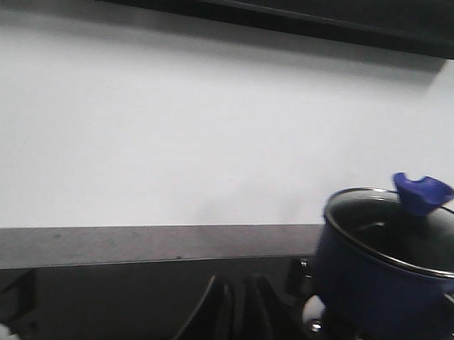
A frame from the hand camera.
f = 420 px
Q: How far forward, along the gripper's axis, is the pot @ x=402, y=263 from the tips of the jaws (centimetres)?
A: 21
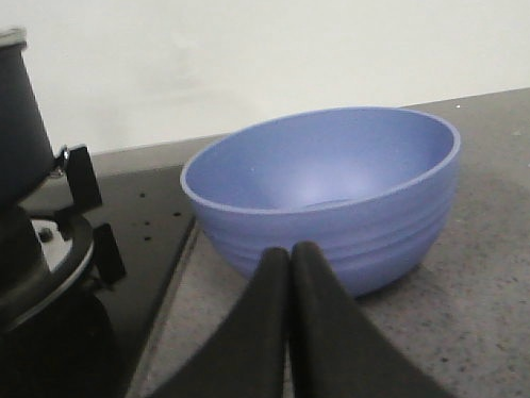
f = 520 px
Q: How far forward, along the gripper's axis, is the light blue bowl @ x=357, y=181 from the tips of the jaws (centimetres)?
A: 22
